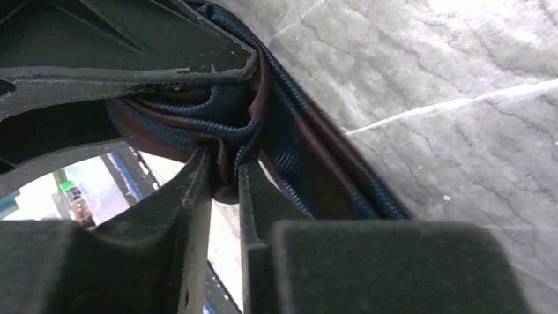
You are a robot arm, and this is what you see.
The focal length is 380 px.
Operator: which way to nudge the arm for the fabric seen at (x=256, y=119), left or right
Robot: Right
